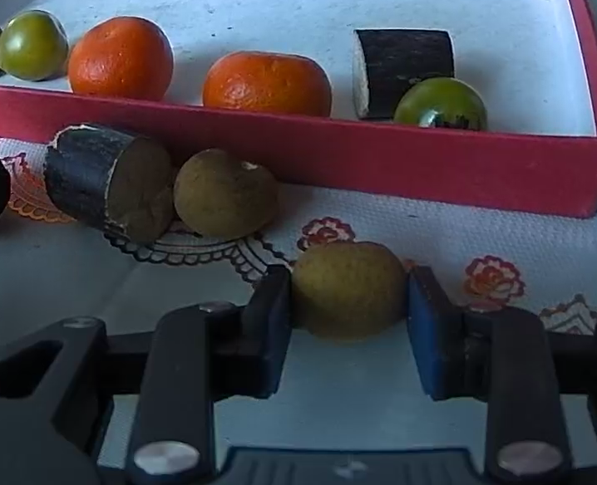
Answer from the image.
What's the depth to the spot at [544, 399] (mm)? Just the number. 70
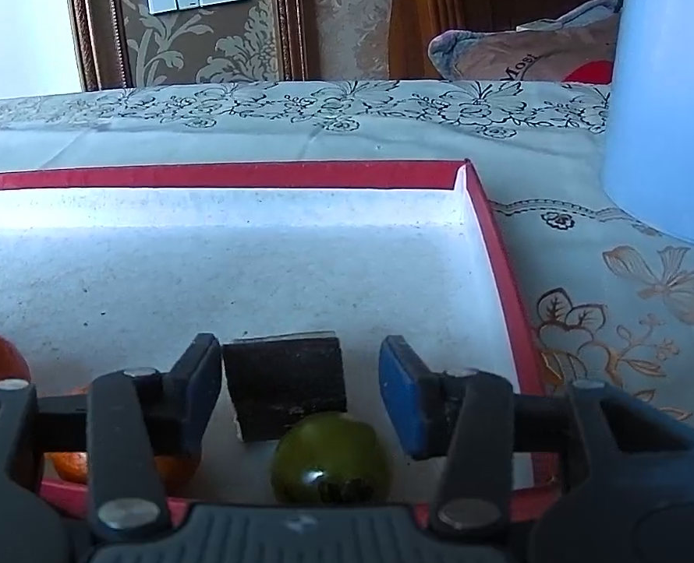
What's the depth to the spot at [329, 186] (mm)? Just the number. 289
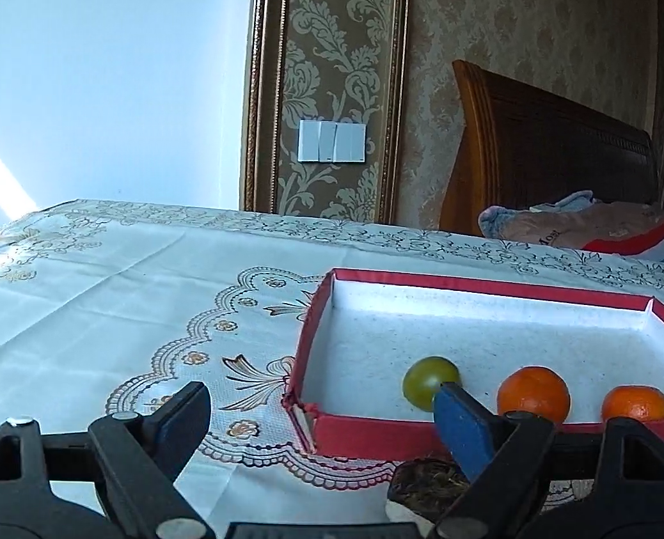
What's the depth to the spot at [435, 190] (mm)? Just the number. 1349
